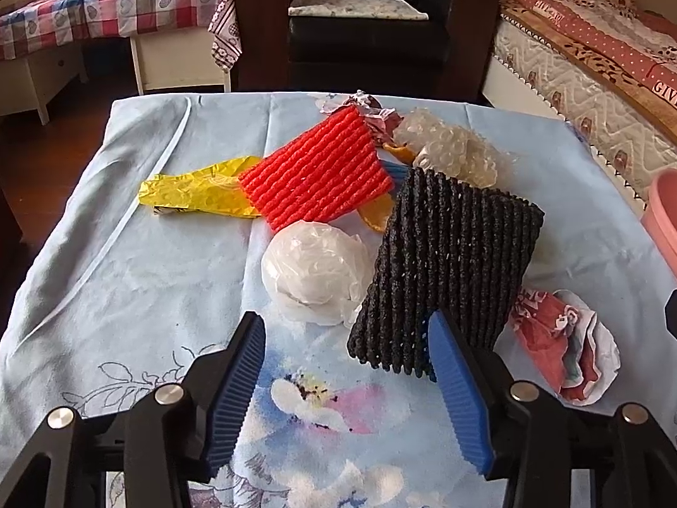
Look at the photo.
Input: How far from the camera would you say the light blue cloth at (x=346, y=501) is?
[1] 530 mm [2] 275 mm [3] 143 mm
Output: 3
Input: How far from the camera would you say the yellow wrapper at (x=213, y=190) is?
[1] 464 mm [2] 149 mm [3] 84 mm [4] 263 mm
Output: 4
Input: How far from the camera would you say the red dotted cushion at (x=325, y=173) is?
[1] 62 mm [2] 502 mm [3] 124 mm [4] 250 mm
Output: 4
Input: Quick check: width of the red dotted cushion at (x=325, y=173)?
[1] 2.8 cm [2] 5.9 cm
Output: 2
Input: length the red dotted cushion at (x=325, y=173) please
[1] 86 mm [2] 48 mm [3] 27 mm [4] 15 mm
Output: 1
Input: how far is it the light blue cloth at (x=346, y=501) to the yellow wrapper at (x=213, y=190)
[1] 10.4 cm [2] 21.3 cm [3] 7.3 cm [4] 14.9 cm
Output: 2
